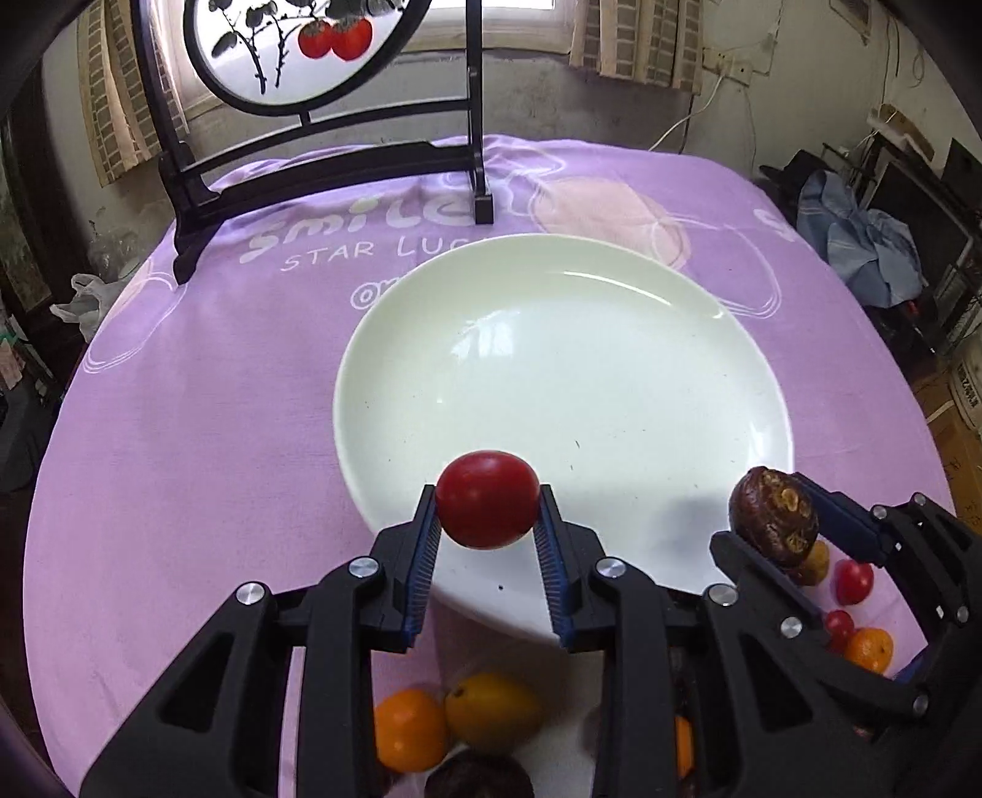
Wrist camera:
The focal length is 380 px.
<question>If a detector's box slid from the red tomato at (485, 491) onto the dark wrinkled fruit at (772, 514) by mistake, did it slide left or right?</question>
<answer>right</answer>
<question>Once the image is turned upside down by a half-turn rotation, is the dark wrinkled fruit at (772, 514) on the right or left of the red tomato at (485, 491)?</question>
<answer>left</answer>
